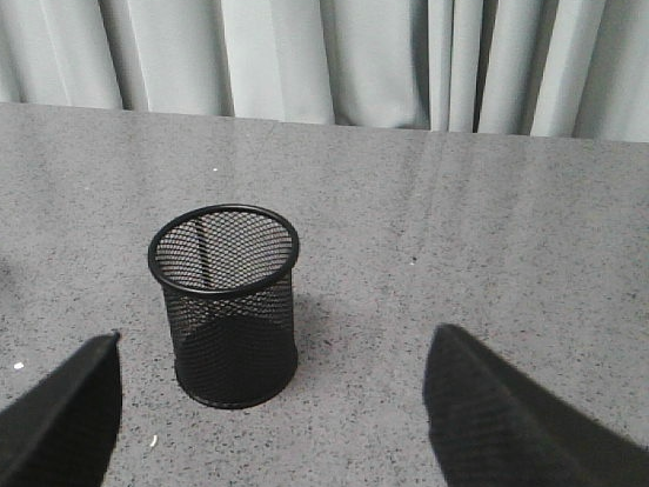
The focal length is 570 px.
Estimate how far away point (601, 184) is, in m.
0.555
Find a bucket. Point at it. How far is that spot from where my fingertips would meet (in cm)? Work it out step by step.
Where the fingertips would meet: at (280, 371), depth ~ 11.7 cm
Bucket: at (226, 304), depth ~ 30.9 cm
Ahead = object depth - fingertip depth = 30.9 - 11.7 = 19.2 cm
Right of the fingertips ~ -2.8 cm
Down from the fingertips ~ 1.6 cm
Distance = sqrt(ahead**2 + right**2 + down**2) = sqrt(19.2**2 + (-2.8)**2 + 1.6**2) = 19.5 cm
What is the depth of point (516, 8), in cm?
61.3
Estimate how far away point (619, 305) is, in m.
0.415
